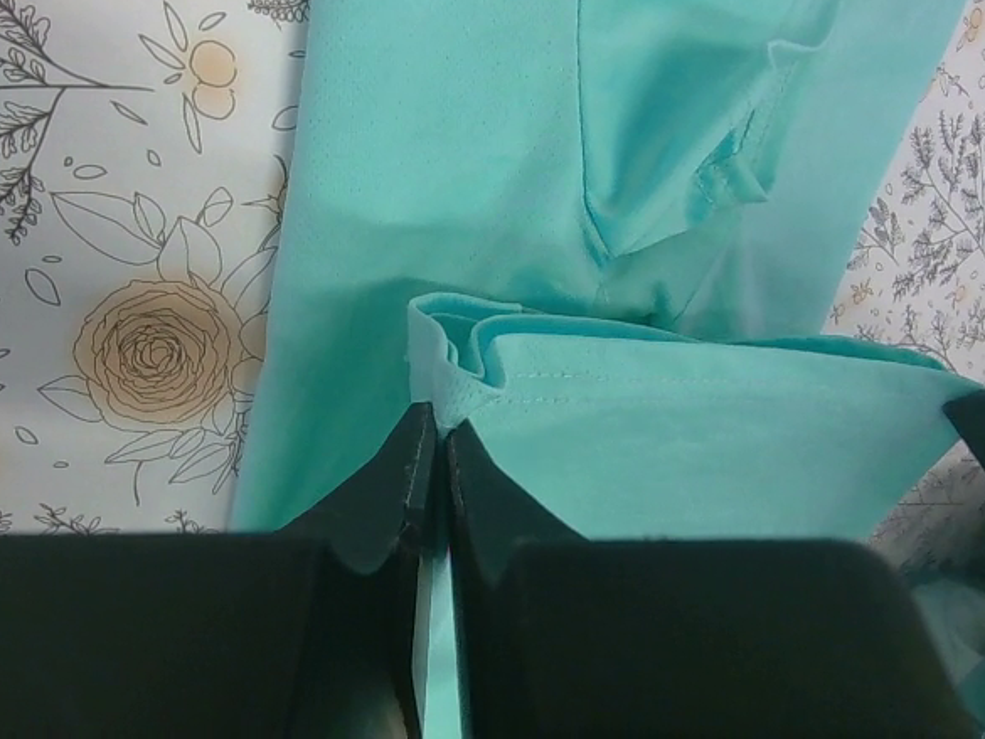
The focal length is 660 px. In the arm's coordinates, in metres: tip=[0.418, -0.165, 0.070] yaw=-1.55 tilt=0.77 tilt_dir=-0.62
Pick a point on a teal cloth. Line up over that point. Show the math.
Teal cloth: at (596, 128)
Spot straight below the gripper: (358, 365)
Offset right in the picture ≈ 0.075 m
Offset up in the picture ≈ 0.065 m
Picture right, in the arm's axes = (cos(yaw), sin(yaw)) = (cos(-1.55), sin(-1.55)) = (0.021, -1.000)
Picture up, in the arm's axes = (-sin(yaw), cos(yaw)) = (1.000, 0.021)
Move = offset right × picture right + offset up × picture up = 0.075 × (0.021, -1.000) + 0.065 × (1.000, 0.021) = (0.067, -0.074) m
Goal = tip + move = (0.418, -0.165) + (0.067, -0.074) = (0.485, -0.239) m
Length of the move = √(0.067² + (-0.074)²) = 0.100 m
Lined up already (within 0.02 m)? 0.100 ≥ 0.02, so no
